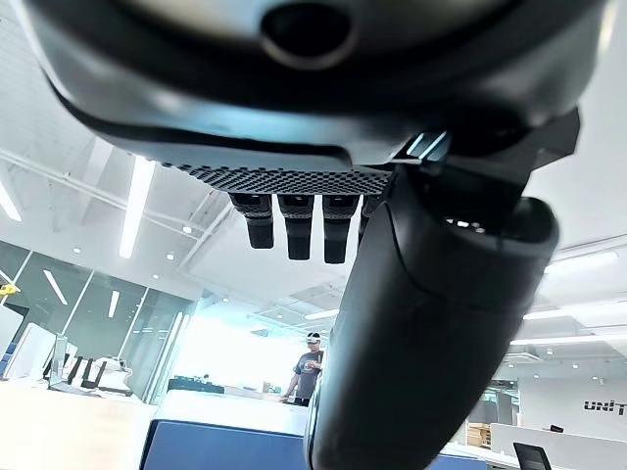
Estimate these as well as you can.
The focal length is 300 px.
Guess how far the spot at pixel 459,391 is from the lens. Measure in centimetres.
It's about 6.4 centimetres away.
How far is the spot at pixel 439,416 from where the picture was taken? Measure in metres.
About 0.066 metres from the camera.
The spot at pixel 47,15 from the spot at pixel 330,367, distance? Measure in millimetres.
They're about 85 millimetres apart.
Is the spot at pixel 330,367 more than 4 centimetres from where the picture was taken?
Yes.
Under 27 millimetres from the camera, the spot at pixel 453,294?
No.
